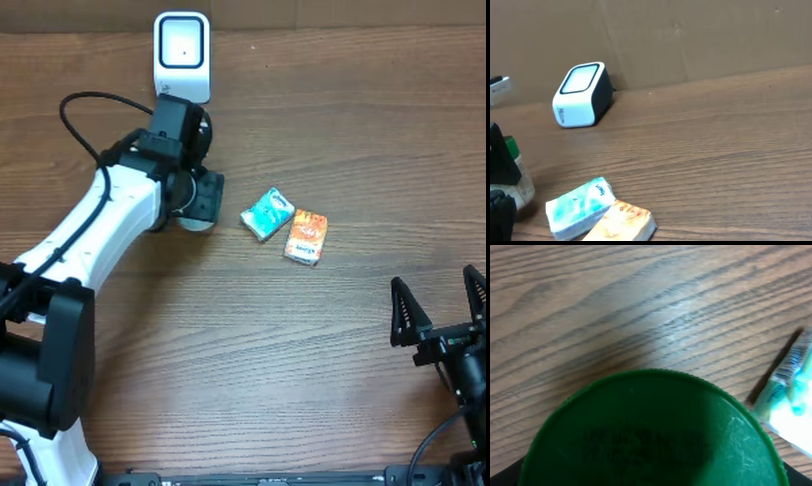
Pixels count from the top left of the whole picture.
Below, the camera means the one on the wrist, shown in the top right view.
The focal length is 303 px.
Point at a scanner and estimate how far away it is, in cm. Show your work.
Position in the image: (580, 95)
Opposite edges: (553, 97), (612, 92)
Span in pixels = sqrt((612 - 553)**2 + (97 - 92)**2) = 59 px
Real span ~ 11.9 cm
Distance from the camera = focal length * real span / span in pixels = 303 * 11.9 / 59 = 61.1 cm
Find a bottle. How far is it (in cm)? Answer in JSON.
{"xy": [524, 192], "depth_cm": 36.1}
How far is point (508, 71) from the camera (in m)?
0.773
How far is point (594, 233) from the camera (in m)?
0.304
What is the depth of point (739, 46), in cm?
60.1
